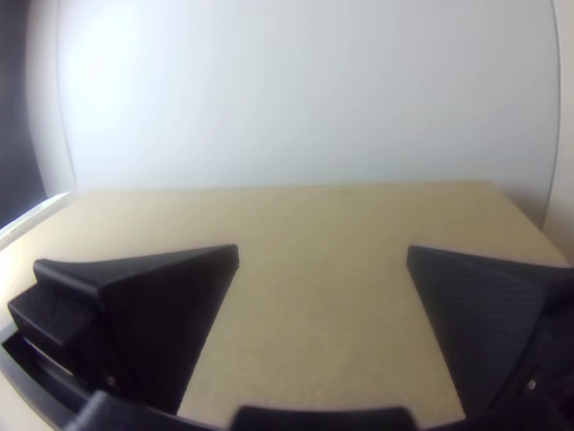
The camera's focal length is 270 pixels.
100 centimetres: is the point at (360,163) farther than that from the camera?
no
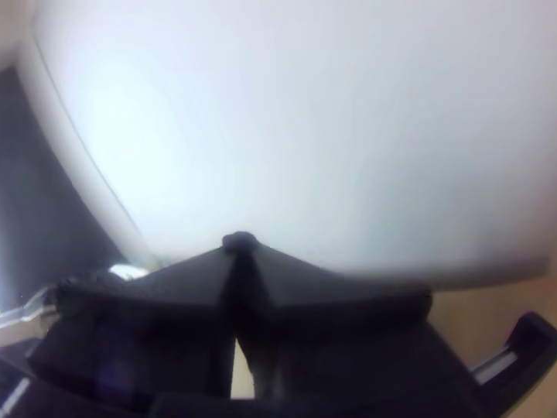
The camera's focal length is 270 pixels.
65 centimetres: is the point at (431,20) farther than that from the camera?
no
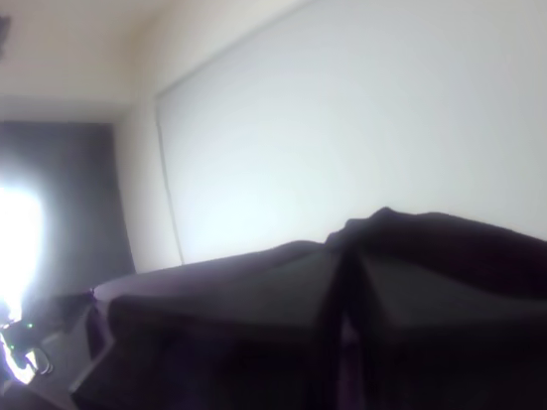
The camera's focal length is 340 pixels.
60 centimetres: is the point at (277,194) farther than that from the camera?
yes
